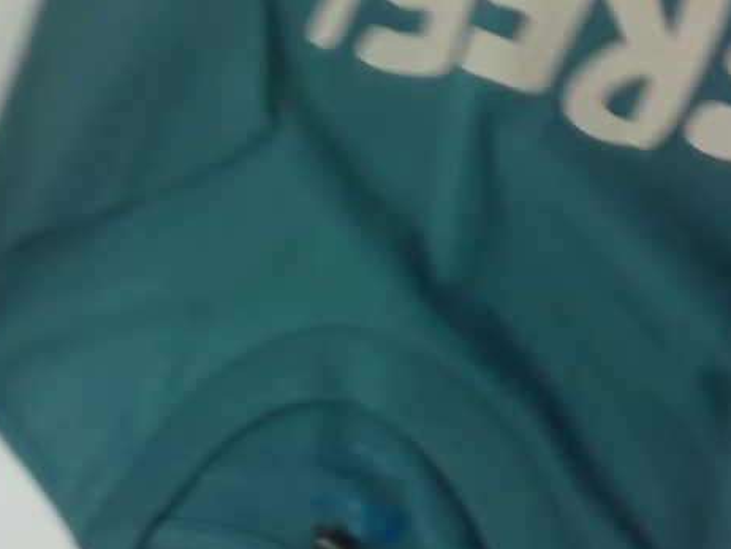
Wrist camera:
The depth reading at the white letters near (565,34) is 28.2cm.
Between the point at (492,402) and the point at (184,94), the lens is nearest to the point at (492,402).
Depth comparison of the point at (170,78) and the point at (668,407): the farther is the point at (170,78).
